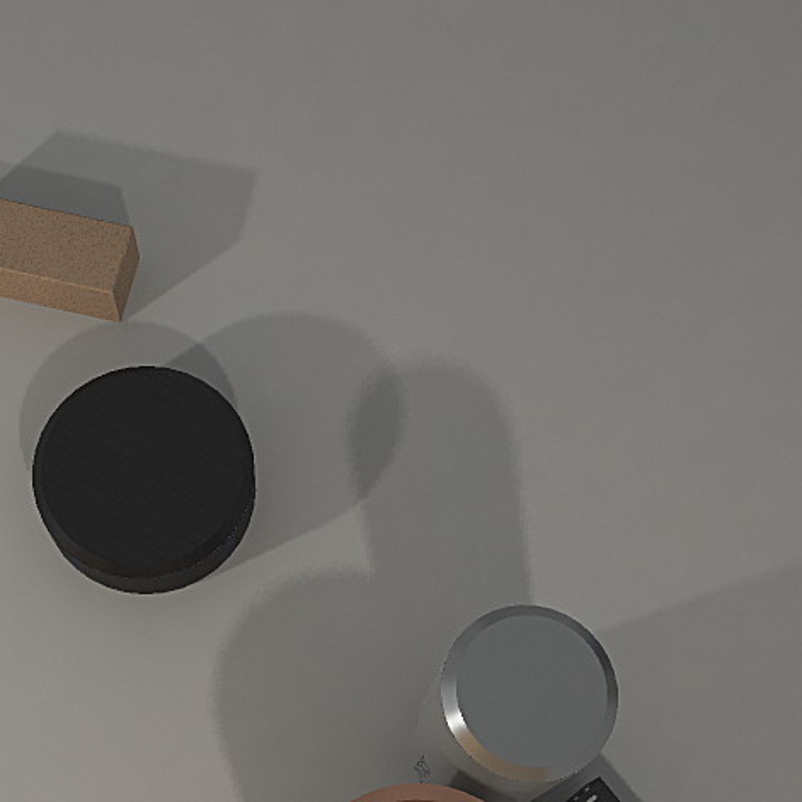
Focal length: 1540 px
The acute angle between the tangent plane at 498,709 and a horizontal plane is 0°.
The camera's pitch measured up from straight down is 20°.
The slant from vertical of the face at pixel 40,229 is 90°.
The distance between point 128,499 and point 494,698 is 18.0 centimetres.
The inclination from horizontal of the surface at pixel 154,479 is 0°.
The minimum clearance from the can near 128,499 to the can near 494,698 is 9.3 centimetres.
